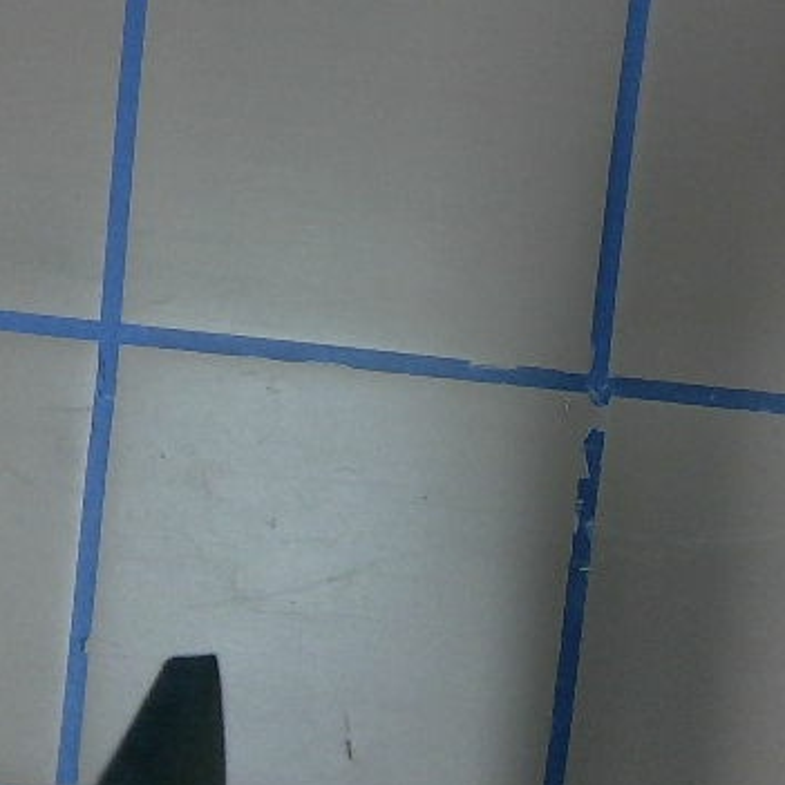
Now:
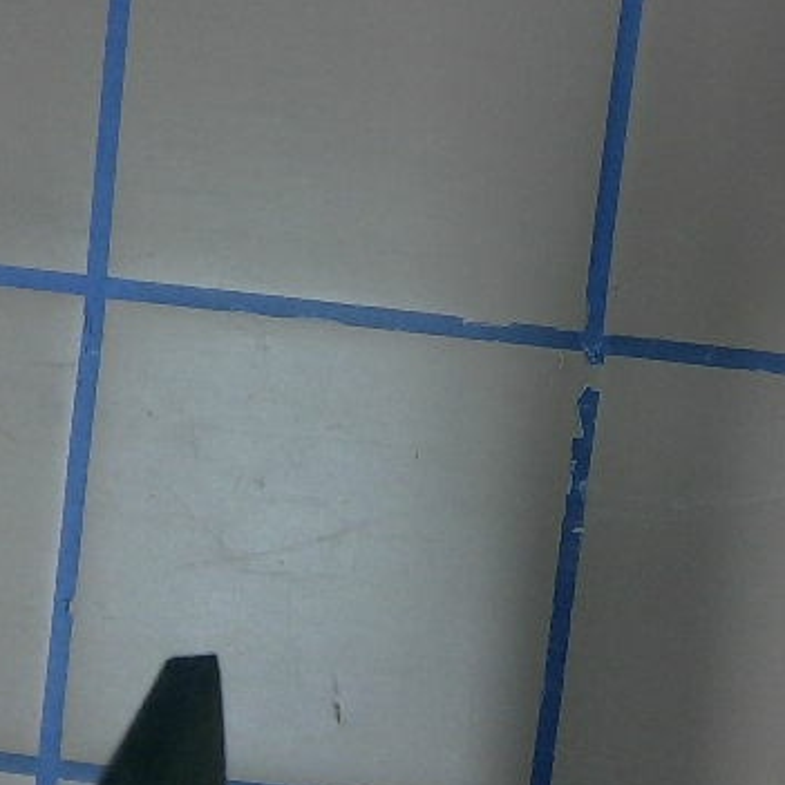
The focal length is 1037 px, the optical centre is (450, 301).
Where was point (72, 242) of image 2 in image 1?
[86, 289]
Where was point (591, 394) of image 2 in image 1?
[597, 435]
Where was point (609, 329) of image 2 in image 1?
[614, 372]
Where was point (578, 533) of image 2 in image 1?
[584, 572]
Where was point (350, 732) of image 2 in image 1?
[361, 769]
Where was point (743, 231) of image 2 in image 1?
[745, 274]
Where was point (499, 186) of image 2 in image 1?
[505, 232]
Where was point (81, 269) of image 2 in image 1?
[95, 315]
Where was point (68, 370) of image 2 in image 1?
[83, 414]
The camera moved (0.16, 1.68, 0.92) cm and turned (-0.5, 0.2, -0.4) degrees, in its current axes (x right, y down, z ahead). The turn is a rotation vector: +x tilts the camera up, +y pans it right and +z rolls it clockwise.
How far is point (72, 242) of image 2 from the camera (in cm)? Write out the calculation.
Same point in image 1: (86, 289)
Lens distortion: small
Without the rotation = (86, 289) rotated by (0.5, -0.2, 0.4) degrees = (82, 277)
Shift in y = 277 - 242 = 35 px
Pixels from centre = 277 - 301 = -24 px
Depth = (focal length * move down - pixels from centre * move ahead) / shift = (1037 * 1.68 - (-24) * 0.92) / 35 = (1742.16 - (-22.08)) / 35 = 1764.24 / 35 = 50.4 cm
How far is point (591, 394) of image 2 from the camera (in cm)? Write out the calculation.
Same point in image 1: (597, 435)
Lens distortion: small
Without the rotation = (597, 435) rotated by (0.5, -0.2, 0.4) degrees = (592, 427)
Shift in y = 427 - 394 = 33 px
Pixels from centre = 427 - 301 = 126 px
Depth = (focal length * move down - pixels from centre * move ahead) / shift = (1037 * 1.68 - 126 * 0.92) / 33 = (1742.16 - 115.92) / 33 = 1626.24 / 33 = 49.3 cm
